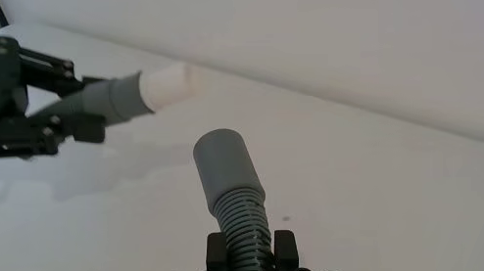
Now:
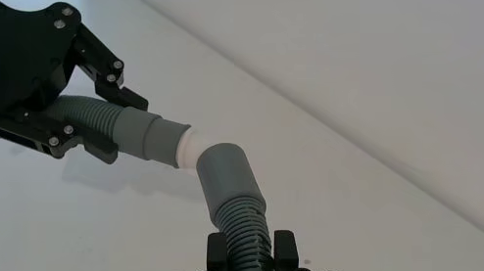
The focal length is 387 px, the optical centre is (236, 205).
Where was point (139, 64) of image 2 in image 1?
hidden
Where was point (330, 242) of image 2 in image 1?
[311, 188]
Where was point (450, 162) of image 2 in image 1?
[409, 73]
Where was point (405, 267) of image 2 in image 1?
[396, 189]
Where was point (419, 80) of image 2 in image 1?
out of view
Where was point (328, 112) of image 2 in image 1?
[274, 67]
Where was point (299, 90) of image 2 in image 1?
[238, 56]
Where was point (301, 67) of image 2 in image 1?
[232, 32]
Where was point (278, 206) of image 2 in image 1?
hidden
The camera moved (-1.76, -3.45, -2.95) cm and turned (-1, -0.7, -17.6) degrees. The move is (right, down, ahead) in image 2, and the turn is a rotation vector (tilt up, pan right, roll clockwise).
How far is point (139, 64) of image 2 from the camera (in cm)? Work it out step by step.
In image 1: hidden, so can't triangulate
Estimated depth ≈ 54.0 cm
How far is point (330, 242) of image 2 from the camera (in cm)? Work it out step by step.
In image 1: (311, 188)
Lens distortion: small
Without the rotation = (311, 188) rotated by (1, 0.7, 17.6) degrees = (319, 206)
Shift in y = 206 - 242 = -36 px
Pixels from centre = 206 - 205 = 1 px
Depth = (focal length * move down - pixels from centre * move ahead) / shift = (387 * (-3.45) - 1 * (-2.95)) / (-36) = (-1335.15 - (-2.95)) / (-36) = -1332.2 / (-36) = 37.0 cm
